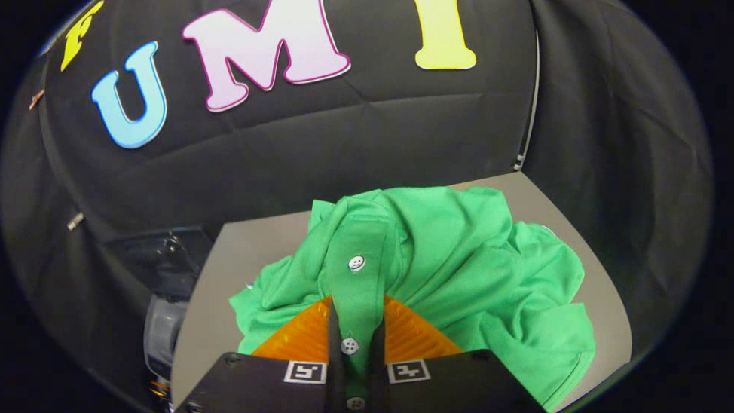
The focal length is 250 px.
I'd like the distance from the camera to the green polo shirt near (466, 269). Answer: 143 mm
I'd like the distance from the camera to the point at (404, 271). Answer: 158 mm
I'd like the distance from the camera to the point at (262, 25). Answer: 359 mm
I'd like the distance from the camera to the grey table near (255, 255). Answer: 236 mm
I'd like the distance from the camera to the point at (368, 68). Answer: 469 mm
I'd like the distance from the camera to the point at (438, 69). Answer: 474 mm
